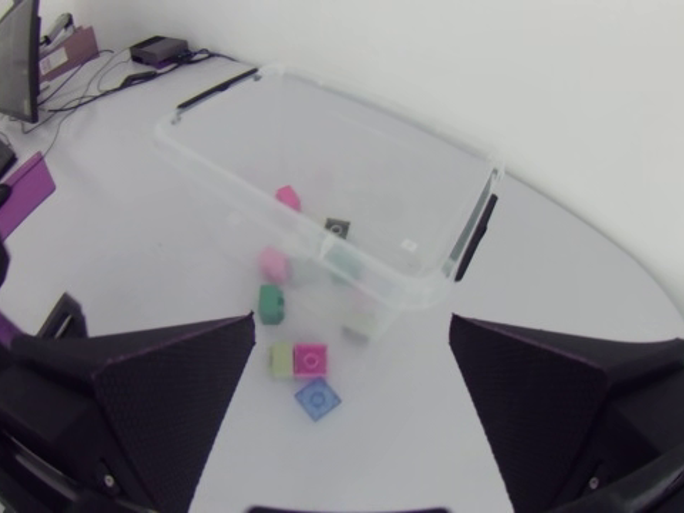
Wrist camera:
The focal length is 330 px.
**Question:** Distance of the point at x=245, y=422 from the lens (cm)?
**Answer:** 27.5cm.

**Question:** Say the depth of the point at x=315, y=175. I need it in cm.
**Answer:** 42.6cm.

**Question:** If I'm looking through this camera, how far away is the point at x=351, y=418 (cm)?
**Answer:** 28.6cm.

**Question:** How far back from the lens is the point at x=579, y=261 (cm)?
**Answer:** 41.6cm.

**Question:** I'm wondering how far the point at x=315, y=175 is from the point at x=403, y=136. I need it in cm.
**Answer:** 15.6cm.

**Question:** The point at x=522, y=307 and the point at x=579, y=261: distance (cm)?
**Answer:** 16.4cm.

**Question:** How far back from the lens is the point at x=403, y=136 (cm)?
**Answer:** 30.5cm.

